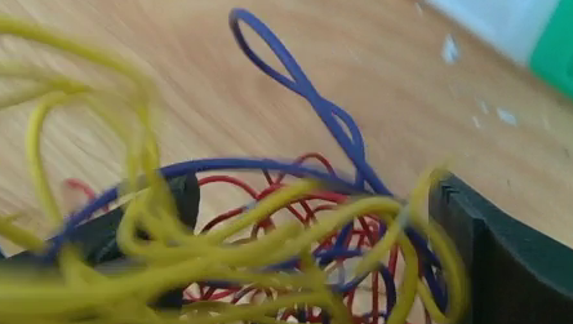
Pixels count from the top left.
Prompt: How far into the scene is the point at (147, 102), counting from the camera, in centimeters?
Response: The point at (147, 102) sits about 31.7 cm away.

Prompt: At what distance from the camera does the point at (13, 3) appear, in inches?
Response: 15.0 in.

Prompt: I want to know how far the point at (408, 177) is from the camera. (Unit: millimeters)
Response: The camera is 251 mm from the point at (408, 177).

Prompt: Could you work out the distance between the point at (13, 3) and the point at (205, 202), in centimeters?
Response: Estimated: 21.1 cm.

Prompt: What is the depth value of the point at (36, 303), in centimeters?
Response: Roughly 7.3 cm from the viewpoint.

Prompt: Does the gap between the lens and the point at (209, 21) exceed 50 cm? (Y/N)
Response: N.

